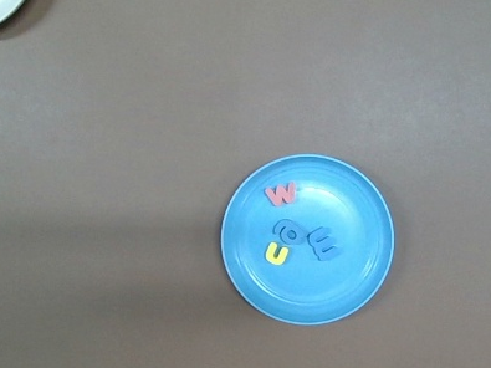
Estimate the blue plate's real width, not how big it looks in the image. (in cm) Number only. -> 19.6
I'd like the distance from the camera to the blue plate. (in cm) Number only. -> 57.0
